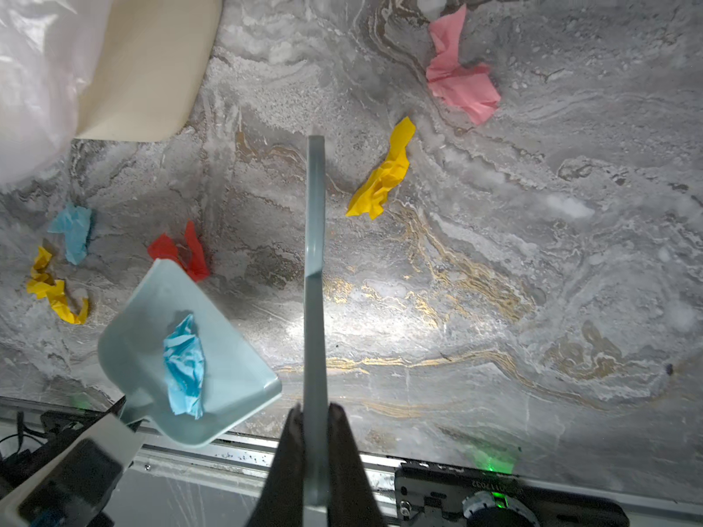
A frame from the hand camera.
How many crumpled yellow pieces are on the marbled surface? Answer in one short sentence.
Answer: There are two crumpled yellow pieces.
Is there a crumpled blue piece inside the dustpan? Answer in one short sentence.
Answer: Yes, a crumpled blue piece is in the dustpan.
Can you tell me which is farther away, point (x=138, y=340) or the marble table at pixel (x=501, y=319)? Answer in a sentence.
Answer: Comparing how far point (x=138, y=340) and the marble table at pixel (x=501, y=319) are from the camera, the farther is the marble table at pixel (x=501, y=319).
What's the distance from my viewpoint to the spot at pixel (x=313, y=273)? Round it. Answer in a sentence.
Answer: Looking through the camera, the spot at pixel (x=313, y=273) is about 11 cm away.
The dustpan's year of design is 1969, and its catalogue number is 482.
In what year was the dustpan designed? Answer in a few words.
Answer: In 1969
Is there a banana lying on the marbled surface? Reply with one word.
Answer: No
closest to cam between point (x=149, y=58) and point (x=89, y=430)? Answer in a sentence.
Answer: Weighing point (x=149, y=58) against point (x=89, y=430) for camera distance, the nearer is point (x=89, y=430).
